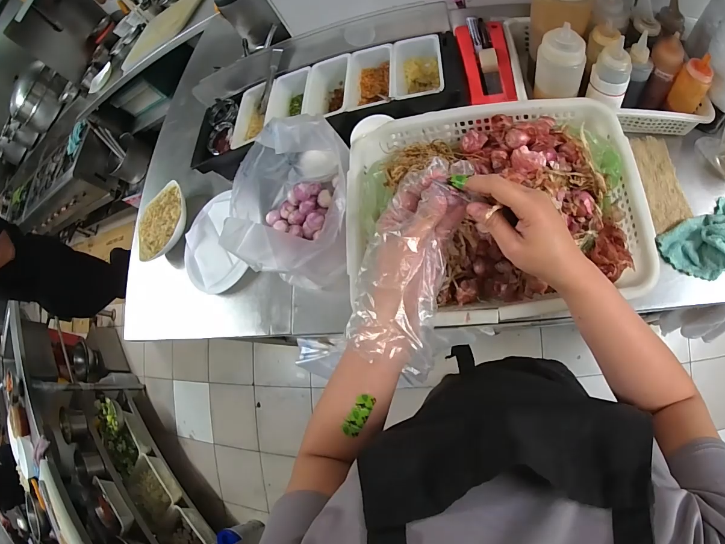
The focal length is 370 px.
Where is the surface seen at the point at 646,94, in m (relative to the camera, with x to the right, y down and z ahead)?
(0.397, -0.282, 0.382)

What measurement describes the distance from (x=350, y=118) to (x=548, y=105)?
1.005ft

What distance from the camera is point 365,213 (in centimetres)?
42.4

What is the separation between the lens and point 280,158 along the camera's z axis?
52.8 centimetres

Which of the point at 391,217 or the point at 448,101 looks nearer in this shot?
the point at 391,217

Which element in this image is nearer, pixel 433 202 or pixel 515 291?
pixel 433 202

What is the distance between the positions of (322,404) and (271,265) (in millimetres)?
178

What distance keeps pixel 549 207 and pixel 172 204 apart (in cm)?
66.5

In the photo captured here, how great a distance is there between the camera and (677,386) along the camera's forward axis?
0.842 ft

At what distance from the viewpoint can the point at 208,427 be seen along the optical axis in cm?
157.4

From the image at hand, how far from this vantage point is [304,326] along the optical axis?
545 mm

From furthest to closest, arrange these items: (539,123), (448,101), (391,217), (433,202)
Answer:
(448,101) > (539,123) > (391,217) > (433,202)

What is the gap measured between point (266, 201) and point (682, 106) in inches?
26.42

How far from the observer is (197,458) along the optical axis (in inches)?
61.65

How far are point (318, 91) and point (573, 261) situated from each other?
495 millimetres

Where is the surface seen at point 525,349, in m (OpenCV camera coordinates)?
(0.555, 0.267, 1.164)

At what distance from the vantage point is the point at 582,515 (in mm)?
167

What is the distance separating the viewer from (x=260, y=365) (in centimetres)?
152.6

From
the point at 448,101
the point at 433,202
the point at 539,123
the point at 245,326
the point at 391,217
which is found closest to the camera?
the point at 433,202

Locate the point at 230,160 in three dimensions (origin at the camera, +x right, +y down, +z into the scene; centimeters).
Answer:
(-24.0, -19.5, 60.6)

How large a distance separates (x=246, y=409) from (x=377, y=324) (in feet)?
4.627

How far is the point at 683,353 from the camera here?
88.6 cm
